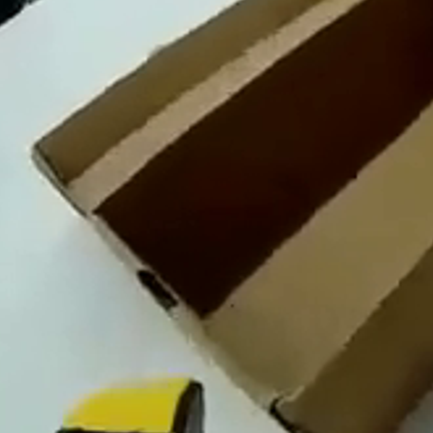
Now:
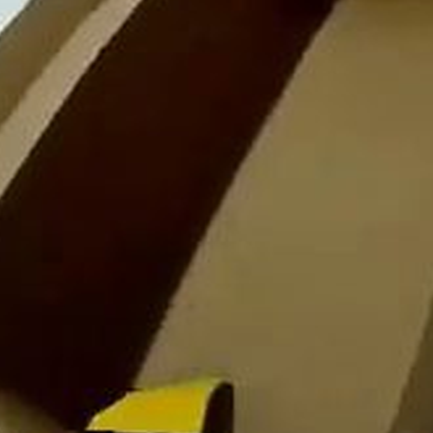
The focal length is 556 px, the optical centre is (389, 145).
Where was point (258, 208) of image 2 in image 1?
[363, 202]
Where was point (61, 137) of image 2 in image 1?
[238, 107]
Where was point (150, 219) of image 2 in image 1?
[283, 186]
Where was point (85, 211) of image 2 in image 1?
[239, 162]
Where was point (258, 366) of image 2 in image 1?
[324, 305]
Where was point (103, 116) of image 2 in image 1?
[271, 103]
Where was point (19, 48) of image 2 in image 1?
[214, 41]
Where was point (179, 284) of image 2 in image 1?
[288, 239]
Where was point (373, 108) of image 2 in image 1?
out of view
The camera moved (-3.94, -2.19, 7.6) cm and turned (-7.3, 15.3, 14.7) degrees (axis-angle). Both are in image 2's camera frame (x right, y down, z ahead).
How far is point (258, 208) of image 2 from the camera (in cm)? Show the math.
In image 1: (363, 202)
Lens distortion: small
Without the rotation = (363, 202) rotated by (7.3, -15.3, -14.7) degrees = (218, 157)
Disparity in y = 157 - 208 = -51 px
Pixels from centre = 157 - 145 = 12 px
Depth = (focal length × move down - pixels from centre × move ahead) / disparity = (556 × (-2.19) - 12 × 7.6) / (-51) = (-1217.64 - 91.2) / (-51) = -1308.84 / (-51) = 25.7 cm
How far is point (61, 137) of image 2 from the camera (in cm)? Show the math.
In image 1: (238, 107)
Lens distortion: too large to triangulate
Depth ≈ 18.5 cm
